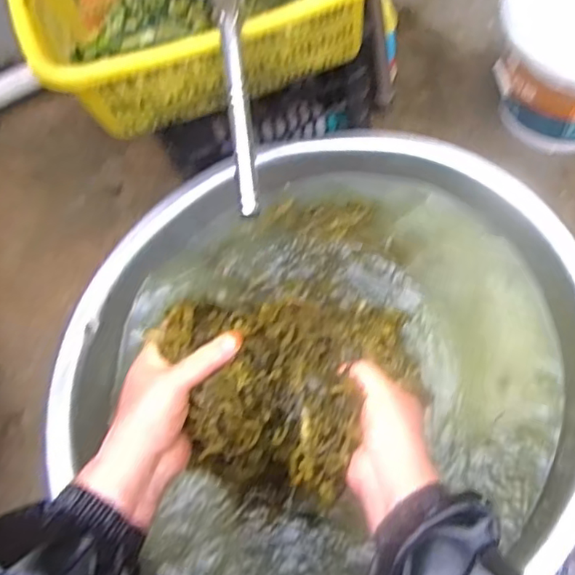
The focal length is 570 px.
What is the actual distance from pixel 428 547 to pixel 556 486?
34.6 cm

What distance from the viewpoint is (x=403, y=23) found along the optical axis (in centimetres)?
117.6

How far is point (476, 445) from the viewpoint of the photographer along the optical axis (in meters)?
0.696

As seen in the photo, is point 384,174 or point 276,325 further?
point 384,174

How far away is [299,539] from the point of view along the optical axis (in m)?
0.692

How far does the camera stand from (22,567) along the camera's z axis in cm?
39.8

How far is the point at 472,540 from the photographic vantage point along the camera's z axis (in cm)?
39.1

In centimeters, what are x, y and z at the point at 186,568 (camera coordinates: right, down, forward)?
(-9.3, 29.2, 70.6)

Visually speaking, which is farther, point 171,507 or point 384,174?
point 384,174

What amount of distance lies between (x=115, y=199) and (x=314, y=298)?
48.8 centimetres

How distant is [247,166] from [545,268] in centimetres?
43.0

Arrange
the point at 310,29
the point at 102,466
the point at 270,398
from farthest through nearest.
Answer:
the point at 310,29 → the point at 270,398 → the point at 102,466

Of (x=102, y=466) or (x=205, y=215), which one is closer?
(x=102, y=466)

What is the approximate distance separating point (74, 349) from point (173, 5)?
0.461 meters

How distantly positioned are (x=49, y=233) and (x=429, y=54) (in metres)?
0.800

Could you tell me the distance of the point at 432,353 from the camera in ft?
2.460

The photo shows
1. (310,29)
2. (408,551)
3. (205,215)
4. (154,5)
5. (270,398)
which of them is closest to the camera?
(408,551)

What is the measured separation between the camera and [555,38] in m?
0.811

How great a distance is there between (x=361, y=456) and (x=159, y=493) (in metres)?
0.149

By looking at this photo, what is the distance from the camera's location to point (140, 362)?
1.666 feet

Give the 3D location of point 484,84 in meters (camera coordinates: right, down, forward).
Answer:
(0.407, -0.419, 1.075)

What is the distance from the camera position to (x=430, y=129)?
1044mm

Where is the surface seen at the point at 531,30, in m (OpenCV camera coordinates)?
(0.396, -0.419, 0.819)
